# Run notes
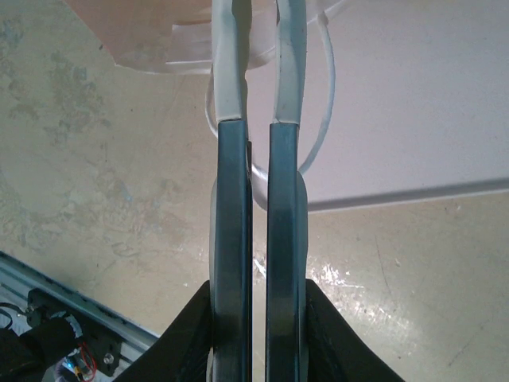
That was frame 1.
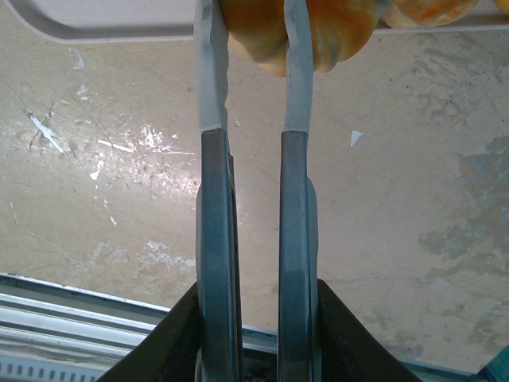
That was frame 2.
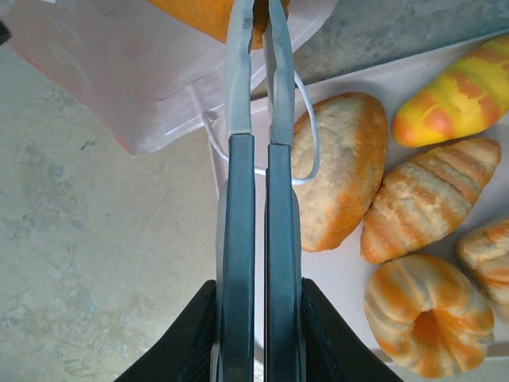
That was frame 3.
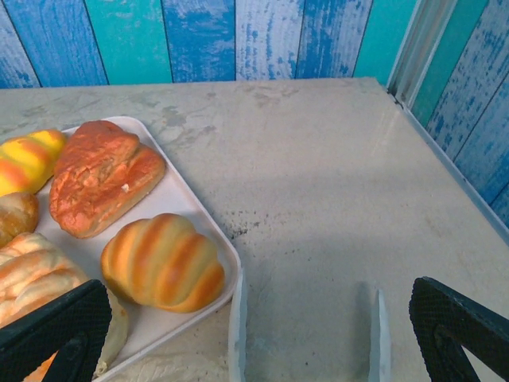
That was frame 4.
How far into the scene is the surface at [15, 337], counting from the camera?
63 millimetres
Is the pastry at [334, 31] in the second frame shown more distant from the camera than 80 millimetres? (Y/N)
Y
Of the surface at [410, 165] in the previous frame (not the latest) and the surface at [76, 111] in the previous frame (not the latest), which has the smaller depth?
the surface at [410, 165] in the previous frame (not the latest)
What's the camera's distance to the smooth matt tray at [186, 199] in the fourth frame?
298 millimetres
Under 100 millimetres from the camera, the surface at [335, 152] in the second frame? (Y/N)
N
